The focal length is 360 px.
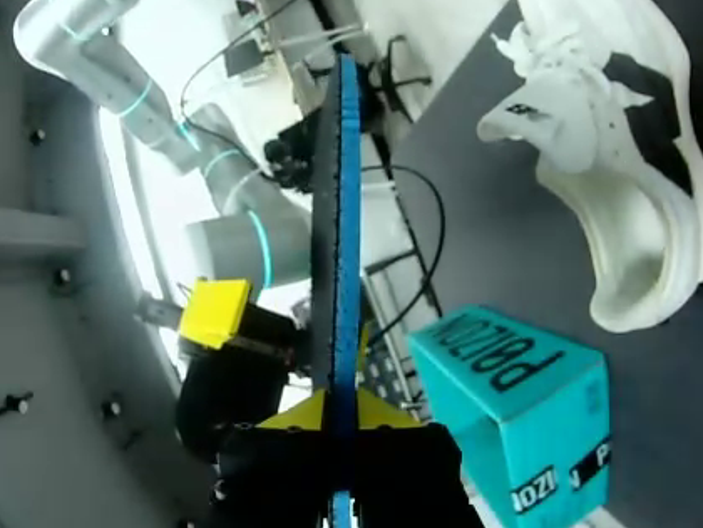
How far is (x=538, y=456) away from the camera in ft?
1.052

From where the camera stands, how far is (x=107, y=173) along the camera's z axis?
8.546 ft

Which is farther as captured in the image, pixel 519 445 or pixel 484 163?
pixel 484 163

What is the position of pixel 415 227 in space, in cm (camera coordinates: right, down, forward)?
(16.8, -9.5, 90.6)

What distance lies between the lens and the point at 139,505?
223.8cm

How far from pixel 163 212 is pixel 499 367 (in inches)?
134.61

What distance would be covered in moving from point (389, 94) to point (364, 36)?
2.599 ft

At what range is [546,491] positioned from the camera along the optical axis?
32.6 centimetres

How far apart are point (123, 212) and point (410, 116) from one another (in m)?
2.518

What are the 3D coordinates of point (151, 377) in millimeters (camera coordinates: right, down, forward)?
(-1852, 1068, 2795)

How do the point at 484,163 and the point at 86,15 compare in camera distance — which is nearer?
the point at 86,15

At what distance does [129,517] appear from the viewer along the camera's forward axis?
2.027 meters

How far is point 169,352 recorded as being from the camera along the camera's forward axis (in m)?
2.807

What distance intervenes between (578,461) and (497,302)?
0.321 metres

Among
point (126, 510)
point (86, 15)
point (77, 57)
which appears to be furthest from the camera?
point (126, 510)

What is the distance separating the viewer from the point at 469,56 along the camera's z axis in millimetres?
385

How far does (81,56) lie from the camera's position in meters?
0.311

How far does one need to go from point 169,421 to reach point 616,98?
143.23 inches

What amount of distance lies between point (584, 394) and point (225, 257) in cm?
43.8

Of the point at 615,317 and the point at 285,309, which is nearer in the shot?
the point at 615,317

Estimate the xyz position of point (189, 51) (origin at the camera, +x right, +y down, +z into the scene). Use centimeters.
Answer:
(-171.4, -227.0, 299.4)

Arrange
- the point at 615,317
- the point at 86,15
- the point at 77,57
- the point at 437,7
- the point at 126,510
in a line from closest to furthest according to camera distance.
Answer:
the point at 615,317 < the point at 86,15 < the point at 77,57 < the point at 437,7 < the point at 126,510

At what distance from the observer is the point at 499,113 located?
0.528 ft
